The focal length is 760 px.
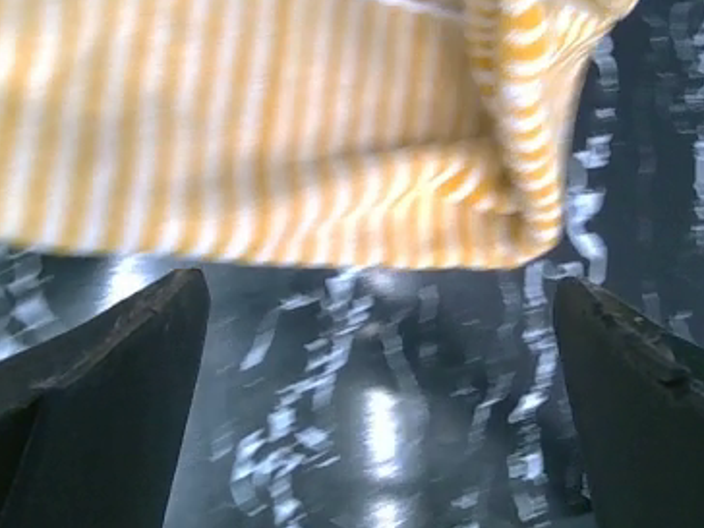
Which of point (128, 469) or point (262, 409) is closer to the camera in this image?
point (128, 469)

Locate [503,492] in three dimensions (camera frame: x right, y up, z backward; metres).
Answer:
(0.091, -0.135, -0.456)

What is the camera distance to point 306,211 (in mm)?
383

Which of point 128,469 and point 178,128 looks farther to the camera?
point 178,128

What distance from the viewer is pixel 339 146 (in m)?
0.389

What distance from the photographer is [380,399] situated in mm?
413

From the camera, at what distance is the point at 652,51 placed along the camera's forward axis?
49.1cm

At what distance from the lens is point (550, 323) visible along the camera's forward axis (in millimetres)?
464

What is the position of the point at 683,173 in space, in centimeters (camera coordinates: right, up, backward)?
(23.2, 6.3, -51.2)

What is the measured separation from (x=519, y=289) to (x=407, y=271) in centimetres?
7.9

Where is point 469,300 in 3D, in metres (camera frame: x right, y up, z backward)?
(0.068, -0.021, -0.435)

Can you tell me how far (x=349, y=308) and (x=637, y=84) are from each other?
25.4cm

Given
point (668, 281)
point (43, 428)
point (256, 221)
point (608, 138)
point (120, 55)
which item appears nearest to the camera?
point (43, 428)

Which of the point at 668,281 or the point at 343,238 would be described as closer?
the point at 343,238

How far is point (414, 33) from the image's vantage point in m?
0.404

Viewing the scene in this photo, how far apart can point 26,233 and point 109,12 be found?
0.104m

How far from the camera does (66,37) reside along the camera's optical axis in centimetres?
32.7

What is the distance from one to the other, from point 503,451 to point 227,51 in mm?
278

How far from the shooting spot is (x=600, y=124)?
47.4cm

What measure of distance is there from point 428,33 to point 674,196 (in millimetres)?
222

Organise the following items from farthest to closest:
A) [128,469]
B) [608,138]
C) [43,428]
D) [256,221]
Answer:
[608,138]
[256,221]
[128,469]
[43,428]

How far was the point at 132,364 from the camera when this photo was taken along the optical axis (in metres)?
0.112

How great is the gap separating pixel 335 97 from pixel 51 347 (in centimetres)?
29.9
